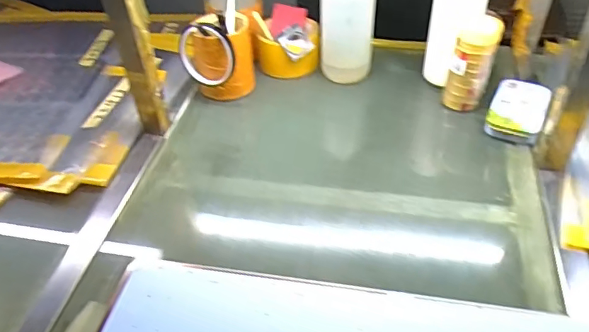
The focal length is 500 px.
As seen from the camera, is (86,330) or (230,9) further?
(230,9)

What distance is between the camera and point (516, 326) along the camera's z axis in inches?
17.86

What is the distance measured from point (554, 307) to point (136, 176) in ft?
1.565

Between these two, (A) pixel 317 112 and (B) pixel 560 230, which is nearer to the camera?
(B) pixel 560 230

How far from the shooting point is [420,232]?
21.02 inches

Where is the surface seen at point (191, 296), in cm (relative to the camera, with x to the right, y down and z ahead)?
(-10.1, 12.7, 47.8)

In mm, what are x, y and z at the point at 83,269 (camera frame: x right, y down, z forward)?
(-220, 108, 507)

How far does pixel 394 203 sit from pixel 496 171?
0.133m

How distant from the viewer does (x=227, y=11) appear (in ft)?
2.312

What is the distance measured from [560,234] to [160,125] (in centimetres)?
49.6

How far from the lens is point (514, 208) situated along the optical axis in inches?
21.82

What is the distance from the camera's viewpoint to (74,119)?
2.233 feet

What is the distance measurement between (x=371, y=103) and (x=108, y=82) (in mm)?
415

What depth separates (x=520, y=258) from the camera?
19.87 inches

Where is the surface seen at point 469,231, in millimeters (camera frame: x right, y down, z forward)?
(187, 70, 535)

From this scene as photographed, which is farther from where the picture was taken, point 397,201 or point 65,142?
point 65,142

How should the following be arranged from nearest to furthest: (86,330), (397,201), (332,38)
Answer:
(86,330) < (397,201) < (332,38)

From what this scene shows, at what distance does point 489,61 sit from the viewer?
2.070ft

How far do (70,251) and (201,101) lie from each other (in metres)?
0.293

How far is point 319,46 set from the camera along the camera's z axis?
0.743m

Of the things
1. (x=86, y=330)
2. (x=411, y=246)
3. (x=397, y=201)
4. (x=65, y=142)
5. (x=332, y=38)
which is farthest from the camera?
(x=332, y=38)

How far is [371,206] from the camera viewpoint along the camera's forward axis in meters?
0.571

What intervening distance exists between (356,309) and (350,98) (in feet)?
1.271
